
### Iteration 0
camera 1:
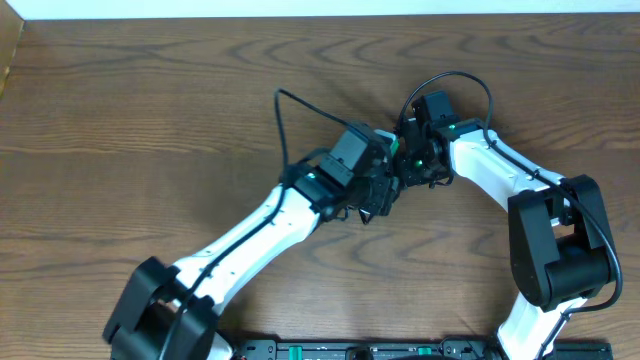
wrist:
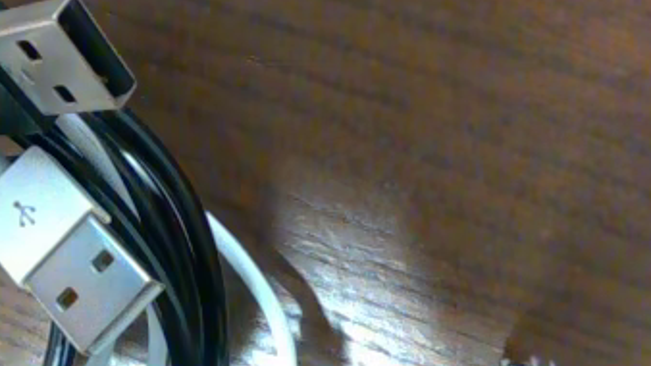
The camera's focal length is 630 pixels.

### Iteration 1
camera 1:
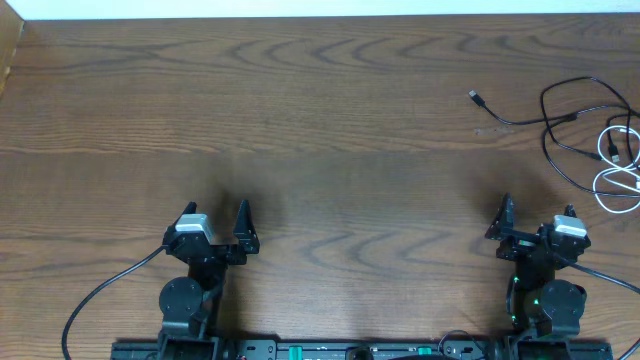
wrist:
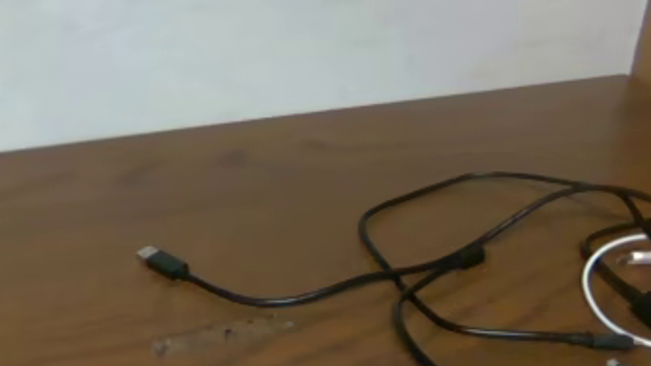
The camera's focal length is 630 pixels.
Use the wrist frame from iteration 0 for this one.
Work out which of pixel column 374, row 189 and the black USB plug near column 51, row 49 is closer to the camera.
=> The black USB plug near column 51, row 49.
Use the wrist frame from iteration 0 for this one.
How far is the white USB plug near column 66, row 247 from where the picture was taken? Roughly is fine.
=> Roughly 8 cm.
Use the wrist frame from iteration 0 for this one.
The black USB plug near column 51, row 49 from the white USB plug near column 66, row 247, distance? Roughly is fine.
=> Roughly 3 cm.
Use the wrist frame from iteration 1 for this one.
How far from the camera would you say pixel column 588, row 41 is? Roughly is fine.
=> Roughly 73 cm.
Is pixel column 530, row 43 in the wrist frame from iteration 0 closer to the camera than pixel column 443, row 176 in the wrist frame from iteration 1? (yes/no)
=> Yes.
